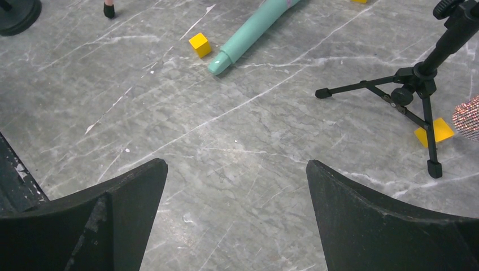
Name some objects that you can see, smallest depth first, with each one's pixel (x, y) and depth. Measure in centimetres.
black tripod stand: [462, 23], 19.4 cm
black round base: [435, 169], 28.8 cm
yellow cube: [442, 131], 29.4 cm
black round base: [324, 93], 34.5 cm
teal tube: [270, 11], 39.2 cm
yellow cube: [200, 43], 40.0 cm

